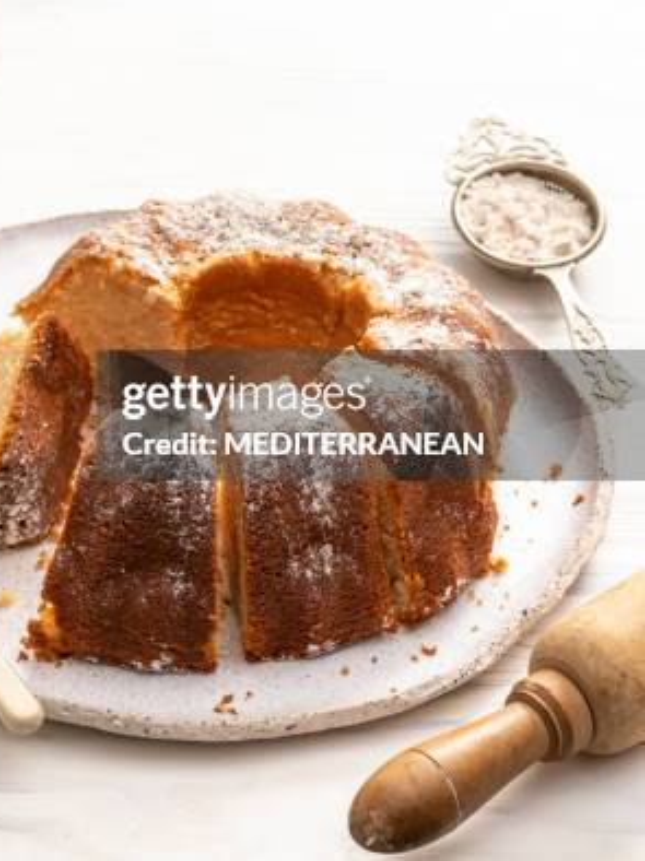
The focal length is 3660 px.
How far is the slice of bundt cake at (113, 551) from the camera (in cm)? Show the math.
Endpoints: (97, 429), (97, 664)
True size ~ 8.0 cm
Size in the image = 664 - 429 = 235 px
Depth = focal length * true size / size in the image = 3660 * 8.0 / 235 = 124.6 cm
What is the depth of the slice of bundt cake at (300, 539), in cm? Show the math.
Endpoints: (285, 383), (308, 656)
True size ~ 9.4 cm
Size in the image = sqrt((308 - 285)**2 + (656 - 383)**2) = 274 px
Depth = focal length * true size / size in the image = 3660 * 9.4 / 274 = 125.6 cm
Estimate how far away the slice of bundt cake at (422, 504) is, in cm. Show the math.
Endpoints: (412, 354), (407, 624)
True size ~ 9.4 cm
Size in the image = sqrt((412 - 407)**2 + (624 - 354)**2) = 270 px
Depth = focal length * true size / size in the image = 3660 * 9.4 / 270 = 127.4 cm
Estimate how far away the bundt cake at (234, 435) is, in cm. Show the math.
Endpoints: (19, 314), (492, 314)
True size ~ 16.5 cm
Size in the image = 492 - 19 = 473 px
Depth = focal length * true size / size in the image = 3660 * 16.5 / 473 = 127.7 cm
